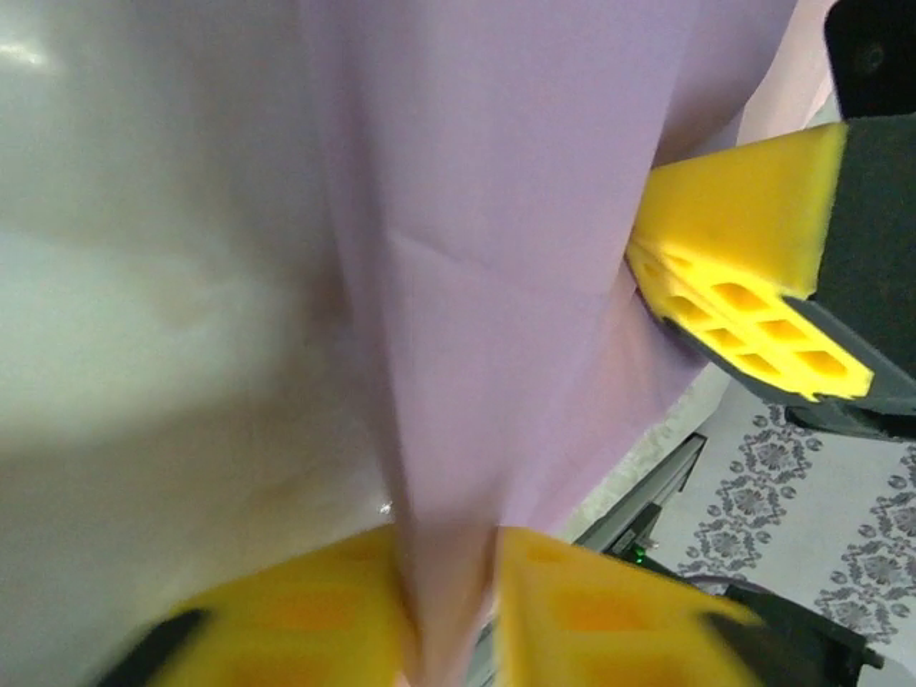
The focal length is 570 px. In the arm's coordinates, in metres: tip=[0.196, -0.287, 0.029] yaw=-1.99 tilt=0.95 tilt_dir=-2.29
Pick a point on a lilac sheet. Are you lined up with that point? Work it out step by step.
Lilac sheet: pixel (494, 132)
Going straight down, the gripper lands at: (453, 553)
Offset right in the picture ≈ 0.025 m
Offset up in the picture ≈ 0.059 m
Picture right, in the arm's axes = (cos(yaw), sin(yaw)) = (cos(-1.99), sin(-1.99)) = (-0.407, -0.913)
Picture up, in the arm's axes = (-sin(yaw), cos(yaw)) = (0.913, -0.407)
Move = offset right × picture right + offset up × picture up = 0.025 × (-0.407, -0.913) + 0.059 × (0.913, -0.407) = (0.044, -0.047) m
New position = tip + move = (0.196, -0.287) + (0.044, -0.047) = (0.240, -0.334) m
Length of the move = √(0.044² + (-0.047)²) = 0.064 m
Lined up (within 0.02 m)? 0.064 ≥ 0.02, so no
